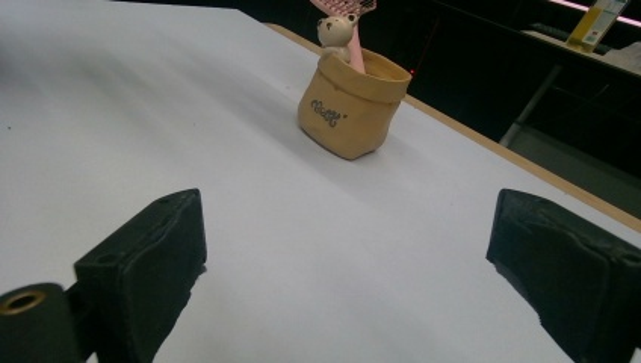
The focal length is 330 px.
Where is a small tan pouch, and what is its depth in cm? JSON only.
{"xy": [349, 102], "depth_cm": 26.2}
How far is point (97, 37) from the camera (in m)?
0.359
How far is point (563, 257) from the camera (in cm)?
6.9
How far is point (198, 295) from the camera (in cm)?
15.6
